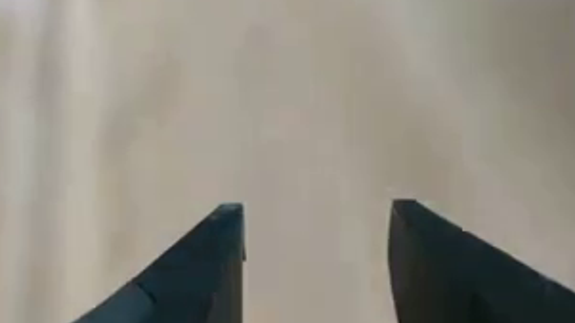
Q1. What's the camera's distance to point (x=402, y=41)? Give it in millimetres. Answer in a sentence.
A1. It's 394 millimeters away.

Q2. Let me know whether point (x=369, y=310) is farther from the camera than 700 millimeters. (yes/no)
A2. No.

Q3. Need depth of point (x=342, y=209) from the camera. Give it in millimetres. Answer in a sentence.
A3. Its depth is about 338 millimeters.

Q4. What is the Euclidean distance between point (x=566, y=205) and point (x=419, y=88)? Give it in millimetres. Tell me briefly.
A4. Roughly 106 millimeters in a straight line.

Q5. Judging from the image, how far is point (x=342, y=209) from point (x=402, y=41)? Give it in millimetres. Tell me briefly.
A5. Looks like 124 millimeters.

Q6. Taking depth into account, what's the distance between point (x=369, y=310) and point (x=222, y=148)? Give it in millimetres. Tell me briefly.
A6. About 138 millimeters, straight-line.

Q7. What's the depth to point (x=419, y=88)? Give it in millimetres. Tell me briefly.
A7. 370 millimeters or so.

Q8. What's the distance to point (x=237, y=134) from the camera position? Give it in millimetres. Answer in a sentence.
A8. The depth is 387 millimeters.

